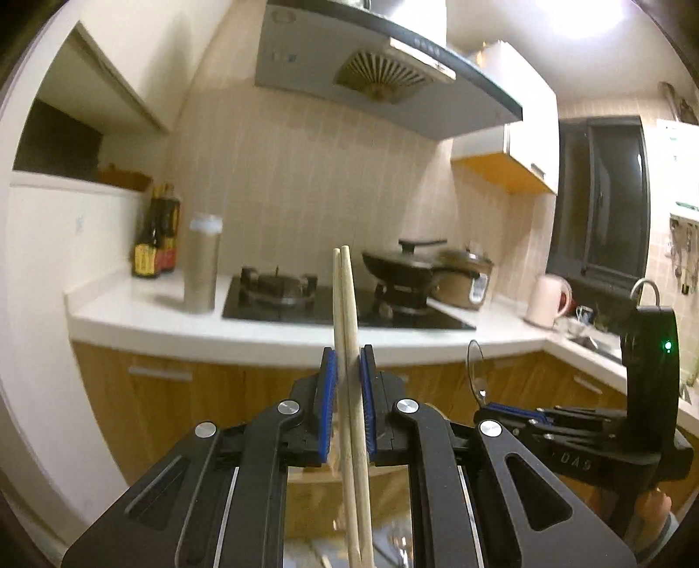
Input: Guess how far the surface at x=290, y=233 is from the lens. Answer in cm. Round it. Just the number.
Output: 101
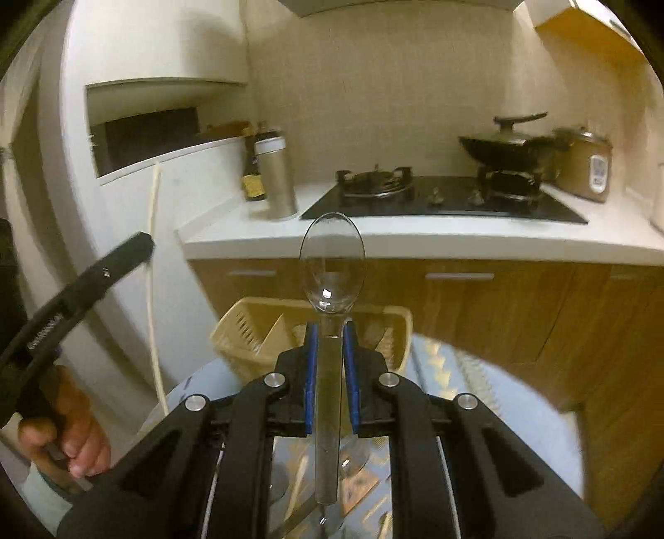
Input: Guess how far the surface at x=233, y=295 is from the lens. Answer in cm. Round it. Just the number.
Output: 68
